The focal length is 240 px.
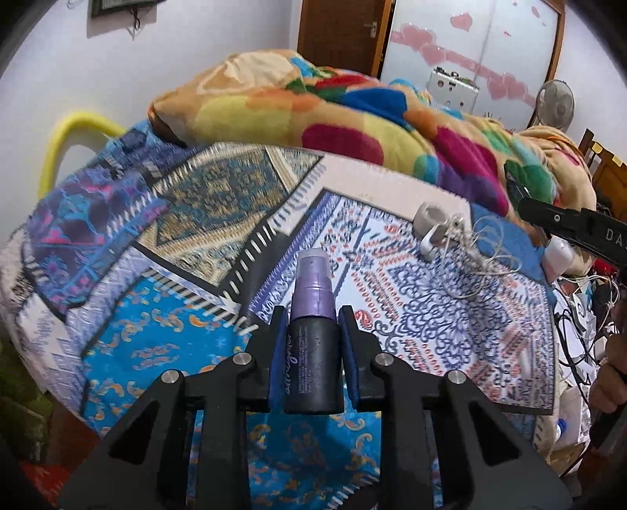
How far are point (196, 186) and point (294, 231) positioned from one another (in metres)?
0.149

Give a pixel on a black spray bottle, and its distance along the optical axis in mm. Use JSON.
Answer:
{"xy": [314, 365], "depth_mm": 95}

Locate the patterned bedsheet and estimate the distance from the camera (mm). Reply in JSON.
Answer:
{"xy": [165, 345], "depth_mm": 145}

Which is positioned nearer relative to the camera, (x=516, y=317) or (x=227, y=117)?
(x=516, y=317)

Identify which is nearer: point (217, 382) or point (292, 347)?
point (217, 382)

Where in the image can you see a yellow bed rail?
(61, 131)

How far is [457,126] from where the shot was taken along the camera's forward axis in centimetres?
35.1

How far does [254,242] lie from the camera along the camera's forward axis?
0.216 meters

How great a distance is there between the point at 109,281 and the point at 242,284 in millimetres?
142

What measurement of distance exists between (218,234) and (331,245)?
0.109 meters

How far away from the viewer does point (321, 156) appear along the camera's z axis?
1.072 ft

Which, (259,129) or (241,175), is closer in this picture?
(241,175)

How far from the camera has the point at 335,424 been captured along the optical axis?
0.126m

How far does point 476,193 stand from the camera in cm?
33.0

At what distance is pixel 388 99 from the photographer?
1.290 feet

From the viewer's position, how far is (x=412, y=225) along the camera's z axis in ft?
0.820

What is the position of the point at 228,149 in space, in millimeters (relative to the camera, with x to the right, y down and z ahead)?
(-135, -164, 338)

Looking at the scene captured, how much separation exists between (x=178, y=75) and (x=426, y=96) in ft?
4.306

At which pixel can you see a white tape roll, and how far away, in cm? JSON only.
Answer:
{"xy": [427, 215], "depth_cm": 23.1}

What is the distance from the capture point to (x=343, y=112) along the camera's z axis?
14.24 inches

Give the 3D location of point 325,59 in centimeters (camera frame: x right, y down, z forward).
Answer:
(12.1, -208.6, 196.1)
